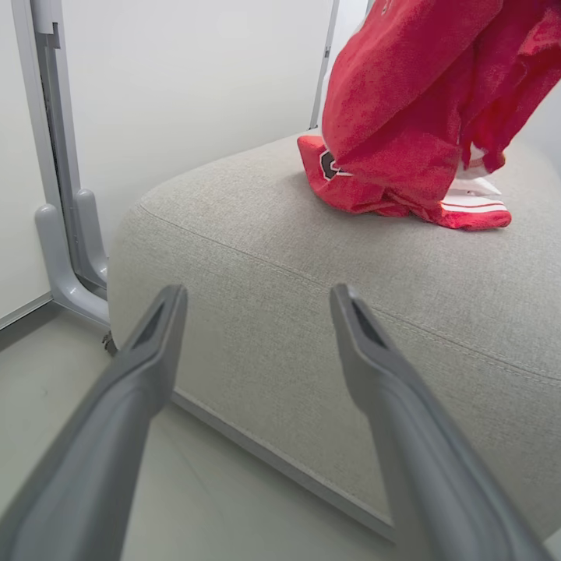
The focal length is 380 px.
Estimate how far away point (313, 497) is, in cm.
50.9
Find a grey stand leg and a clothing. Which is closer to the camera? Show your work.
Grey stand leg: at (69, 293), depth ≈ 68.8 cm
Clothing: at (429, 104), depth ≈ 29.0 cm
Comparison: 29.0 < 68.8
Closer to the camera: clothing
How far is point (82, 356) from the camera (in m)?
0.672
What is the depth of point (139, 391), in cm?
7.3
